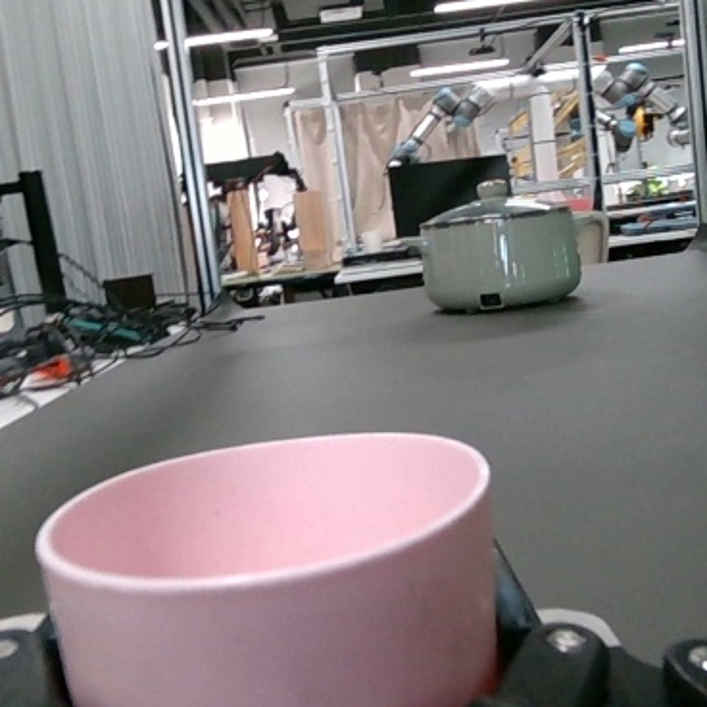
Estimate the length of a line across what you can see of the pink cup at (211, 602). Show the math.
Physical size ≈ 6.4 cm
Endpoints: (50, 602), (492, 602)
Size in the image = 492 - 50 = 442 px
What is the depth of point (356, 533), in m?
0.15
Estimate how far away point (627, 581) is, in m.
0.28
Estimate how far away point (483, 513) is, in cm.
11.2
